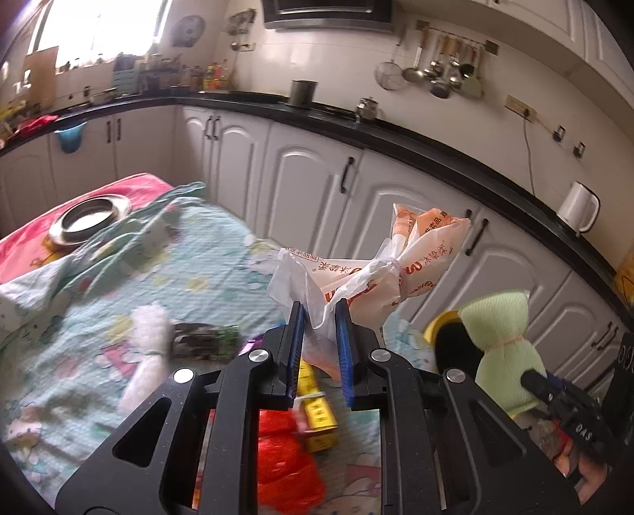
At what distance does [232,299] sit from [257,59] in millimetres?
1767

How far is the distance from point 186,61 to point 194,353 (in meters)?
2.09

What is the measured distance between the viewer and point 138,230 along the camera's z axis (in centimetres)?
32.5

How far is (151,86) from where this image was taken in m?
1.14

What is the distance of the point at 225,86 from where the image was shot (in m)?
1.40

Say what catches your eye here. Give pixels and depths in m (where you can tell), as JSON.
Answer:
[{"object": "red bag", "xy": [285, 456], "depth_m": 0.124}, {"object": "yellow box", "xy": [317, 412], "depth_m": 0.174}, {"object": "steel bowl", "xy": [91, 218]}, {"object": "white roll", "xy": [151, 345], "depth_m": 0.186}, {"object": "patterned tablecloth", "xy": [198, 269], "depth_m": 0.319}]

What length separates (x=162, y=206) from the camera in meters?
0.40

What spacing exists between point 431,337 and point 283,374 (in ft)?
1.22

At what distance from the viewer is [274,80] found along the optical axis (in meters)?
1.31

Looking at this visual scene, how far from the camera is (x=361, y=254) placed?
0.85m

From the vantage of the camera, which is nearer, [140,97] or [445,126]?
[445,126]

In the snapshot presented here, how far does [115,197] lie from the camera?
1.258ft

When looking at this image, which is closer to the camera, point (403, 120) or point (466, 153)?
point (466, 153)

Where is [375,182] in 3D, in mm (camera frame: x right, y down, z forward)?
(182, -215, 718)

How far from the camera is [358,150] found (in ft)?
2.31

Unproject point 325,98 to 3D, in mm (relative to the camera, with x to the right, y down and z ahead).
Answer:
(53, -883, 1202)

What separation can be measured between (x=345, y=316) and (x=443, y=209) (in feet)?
2.16
